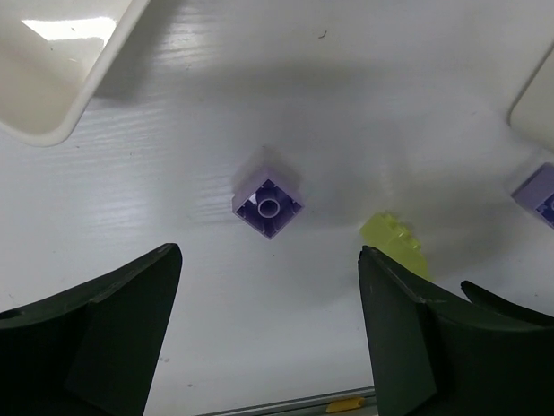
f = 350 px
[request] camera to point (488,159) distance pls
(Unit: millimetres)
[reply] 241 mm
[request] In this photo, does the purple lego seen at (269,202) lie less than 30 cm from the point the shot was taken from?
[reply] yes
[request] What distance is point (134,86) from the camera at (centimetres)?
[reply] 19.0 cm
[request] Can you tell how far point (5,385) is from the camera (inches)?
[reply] 2.4 in
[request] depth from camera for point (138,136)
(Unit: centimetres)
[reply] 20.4 cm
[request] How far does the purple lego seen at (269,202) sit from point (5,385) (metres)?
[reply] 0.164 m
